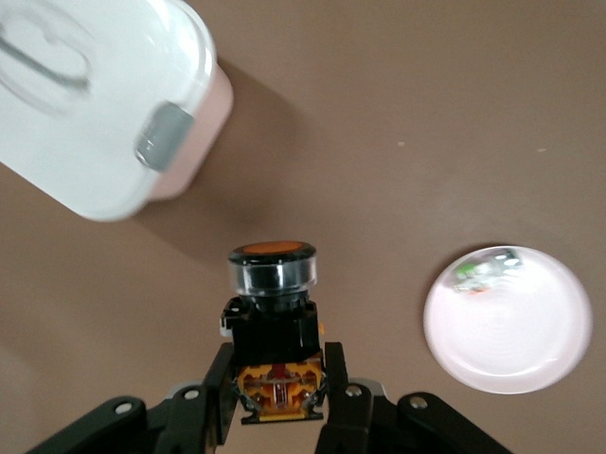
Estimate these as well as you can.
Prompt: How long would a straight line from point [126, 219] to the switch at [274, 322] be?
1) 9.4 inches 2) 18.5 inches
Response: 2) 18.5 inches

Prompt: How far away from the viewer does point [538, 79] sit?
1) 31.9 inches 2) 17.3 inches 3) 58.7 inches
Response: 2) 17.3 inches

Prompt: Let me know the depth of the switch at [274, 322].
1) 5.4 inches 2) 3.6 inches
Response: 1) 5.4 inches

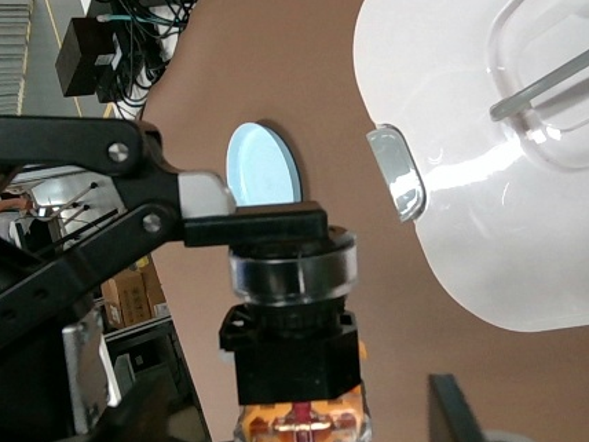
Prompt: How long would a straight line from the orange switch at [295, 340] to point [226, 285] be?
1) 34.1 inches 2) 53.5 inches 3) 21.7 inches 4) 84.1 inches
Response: 1) 34.1 inches

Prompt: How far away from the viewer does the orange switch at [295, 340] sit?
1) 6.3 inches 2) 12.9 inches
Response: 1) 6.3 inches

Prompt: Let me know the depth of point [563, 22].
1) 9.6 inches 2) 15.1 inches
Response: 1) 9.6 inches

